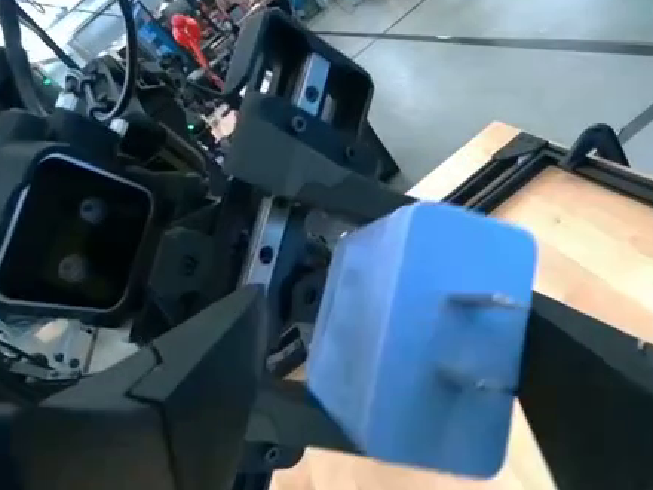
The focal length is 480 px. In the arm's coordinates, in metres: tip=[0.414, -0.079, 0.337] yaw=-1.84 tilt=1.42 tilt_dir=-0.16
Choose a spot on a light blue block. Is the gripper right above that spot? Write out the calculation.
Light blue block: pixel (413, 367)
Going straight down, the gripper lands at: (387, 303)
Gap right in the picture ≈ 0.006 m
Gap up in the picture ≈ -0.026 m
Picture right, in the arm's axes = (cos(yaw), sin(yaw)) = (cos(-1.84), sin(-1.84)) = (-0.266, -0.964)
Picture up, in the arm's axes = (-sin(yaw), cos(yaw)) = (0.964, -0.266)
Move = gap right × picture right + gap up × picture up = 0.006 × (-0.266, -0.964) + (-0.026) × (0.964, -0.266) = (-0.027, 0.001) m
Goal = tip + move = (0.414, -0.079) + (-0.027, 0.001) = (0.387, -0.078) m
Distance to move = √((-0.027)² + 0.001²) = 0.027 m
Lined up (within 0.02 m)? 0.027 ≥ 0.02, so no
